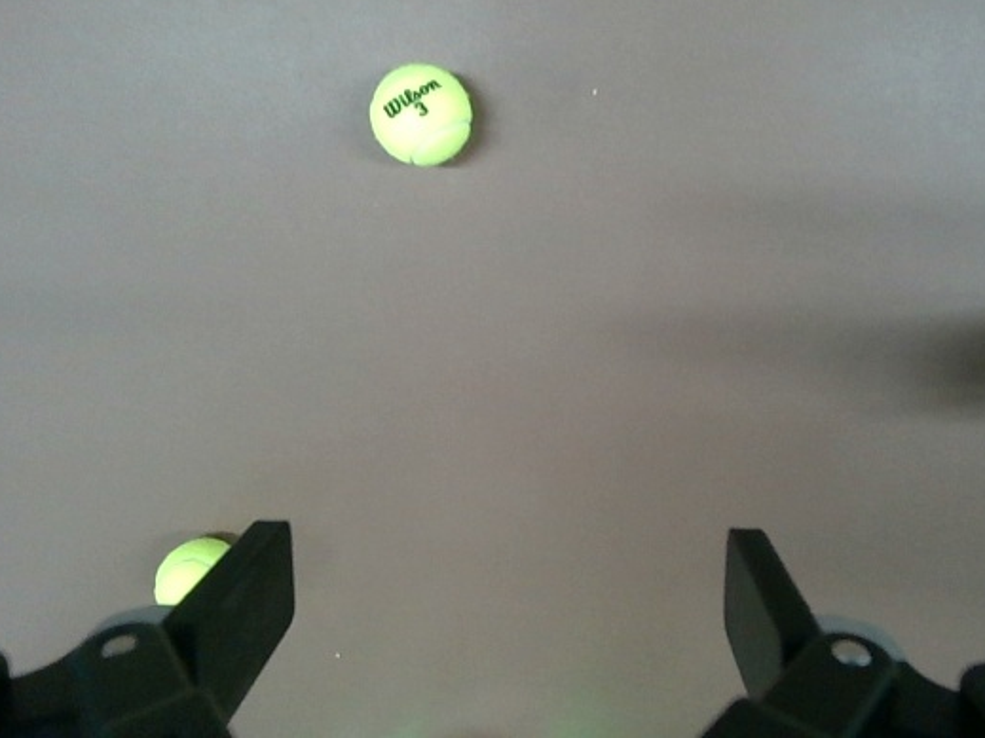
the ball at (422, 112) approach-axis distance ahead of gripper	13.1 in
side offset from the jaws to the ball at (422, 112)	3.1 in to the left
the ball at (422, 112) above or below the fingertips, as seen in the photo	above
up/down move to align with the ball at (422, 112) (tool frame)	5.9 in up
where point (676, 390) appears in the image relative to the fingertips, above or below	above
